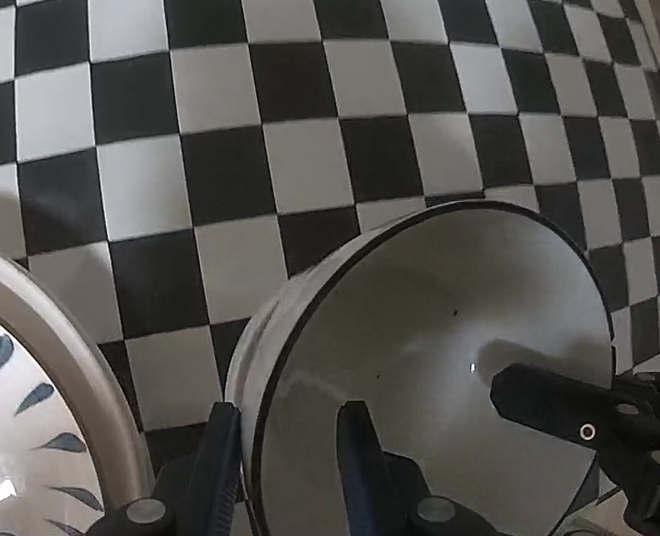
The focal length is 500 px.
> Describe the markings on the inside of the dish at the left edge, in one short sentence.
It has blue-grey, leaf-shaped or teardrop-shaped marks on a white background.
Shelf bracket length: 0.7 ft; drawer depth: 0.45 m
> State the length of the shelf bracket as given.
0.7 ft
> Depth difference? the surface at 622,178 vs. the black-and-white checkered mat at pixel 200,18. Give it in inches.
3.4 in
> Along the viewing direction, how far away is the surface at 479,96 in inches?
10.5 in
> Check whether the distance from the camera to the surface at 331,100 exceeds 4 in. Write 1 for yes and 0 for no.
1
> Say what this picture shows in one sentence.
Dark gripper fingers are at a white, dark-rimmed bowl that is tilted on a black-and-white checkered surface, with part of a patterned dish at the left.
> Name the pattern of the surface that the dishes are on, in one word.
Checkered
